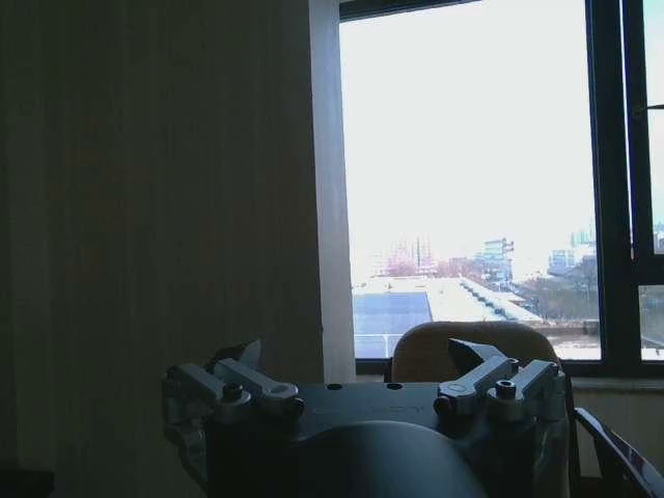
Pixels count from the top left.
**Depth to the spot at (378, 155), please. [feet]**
4.5 feet.

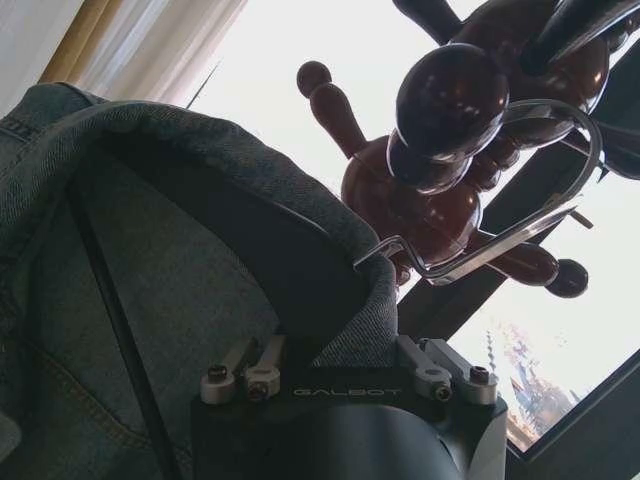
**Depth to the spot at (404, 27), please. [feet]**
4.1 feet.

